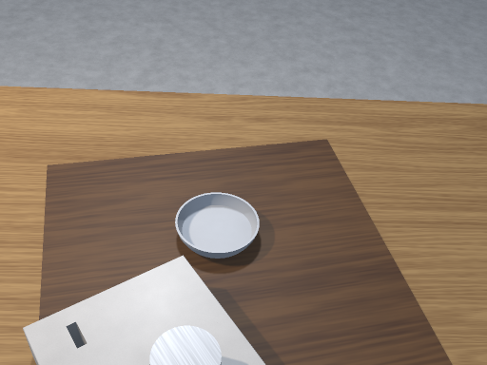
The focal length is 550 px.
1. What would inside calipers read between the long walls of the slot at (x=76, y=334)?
about 0.8 centimeters
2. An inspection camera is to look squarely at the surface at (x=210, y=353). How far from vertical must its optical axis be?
about 0 deg
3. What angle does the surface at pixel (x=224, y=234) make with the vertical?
about 90 deg
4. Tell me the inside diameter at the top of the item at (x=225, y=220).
about 8.2 centimeters
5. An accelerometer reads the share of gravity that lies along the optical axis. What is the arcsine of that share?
about 42 deg
